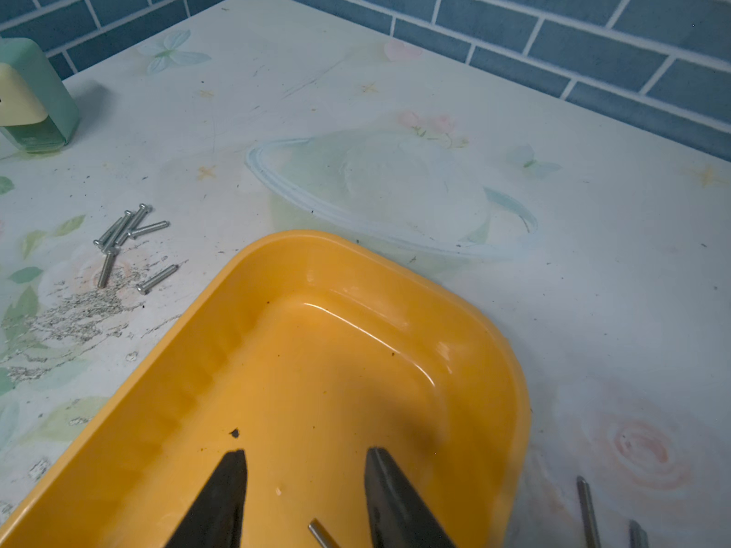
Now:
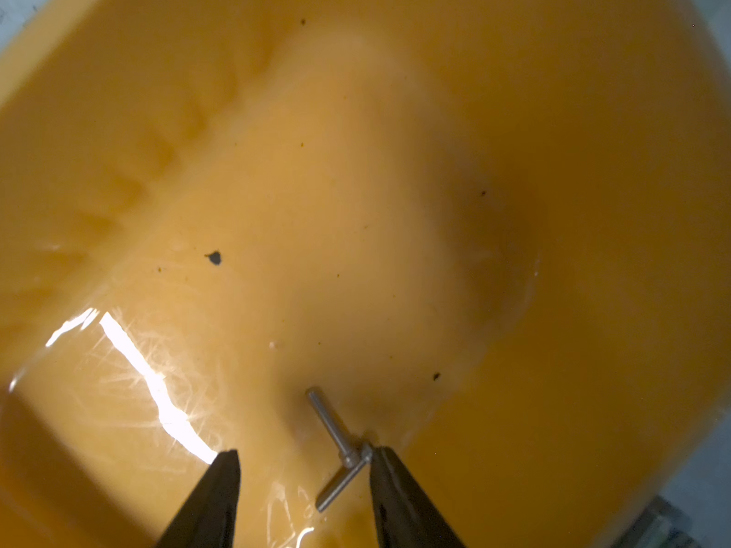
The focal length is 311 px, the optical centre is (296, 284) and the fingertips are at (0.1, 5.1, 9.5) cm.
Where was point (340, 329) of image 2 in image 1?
[324, 467]
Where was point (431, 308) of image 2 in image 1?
[386, 438]
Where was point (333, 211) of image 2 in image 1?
[302, 387]
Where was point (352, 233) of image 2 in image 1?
[317, 397]
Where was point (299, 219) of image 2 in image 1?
[283, 396]
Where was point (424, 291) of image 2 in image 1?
[376, 425]
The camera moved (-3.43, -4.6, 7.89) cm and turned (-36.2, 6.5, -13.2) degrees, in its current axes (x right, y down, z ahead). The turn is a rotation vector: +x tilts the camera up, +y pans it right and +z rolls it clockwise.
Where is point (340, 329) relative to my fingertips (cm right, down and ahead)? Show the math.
Match in image 1: (324, 467)
Lens distortion: small, but non-square pixels can throw off triangulation
Depth by eye: about 13.2 cm
Right of the camera: about 1.9 cm
Down from the camera: about 1.7 cm
Offset = (right, down, depth) - fingertips = (1.9, 1.7, 13.2) - (0.1, 5.1, 9.5) = (1.8, -3.4, 3.7) cm
Between the fingers? no
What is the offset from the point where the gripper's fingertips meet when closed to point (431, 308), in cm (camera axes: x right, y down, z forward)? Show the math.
Match in image 1: (386, 438)
Lens distortion: small
With the camera's turn undone = (386, 438) rotated by (36.2, -6.5, 13.2) degrees = (330, 241)
Parallax in x = 330 - 431 = -101 px
Pixels from centre = 330 - 296 = 34 px
Depth = (focal length * move right - pixels from centre * move ahead) / parallax = (311 * (-3.43) - 34 * 7.89) / (-101) = (-1066.73 - 268.26) / (-101) = -1334.99 / (-101) = 13.2 cm
Right of the camera = (x - centre x) * depth / focal length = (431 - 296) * 13.2 / 311 = 5.7 cm
Down from the camera = (y - centre y) * depth / focal length = (308 - 284) * 13.2 / 311 = 1.0 cm
Offset = (right, down, depth) - fingertips = (5.7, 1.0, 13.2) - (0.1, 5.1, 9.5) = (5.6, -4.1, 3.7) cm
Between the fingers? no
